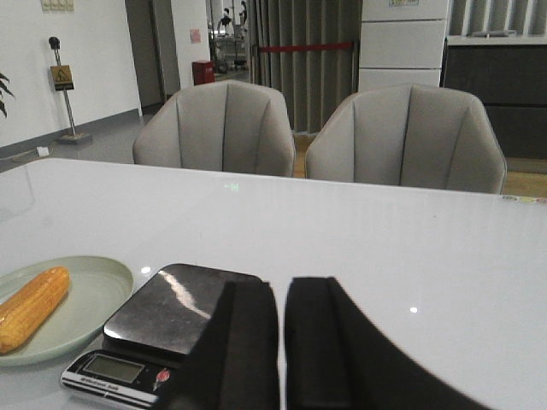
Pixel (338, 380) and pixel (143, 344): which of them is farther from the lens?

Pixel (143, 344)

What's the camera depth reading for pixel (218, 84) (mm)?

1296 millimetres

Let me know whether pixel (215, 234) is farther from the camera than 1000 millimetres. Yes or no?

No

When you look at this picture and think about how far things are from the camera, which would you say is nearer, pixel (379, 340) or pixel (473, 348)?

Pixel (379, 340)

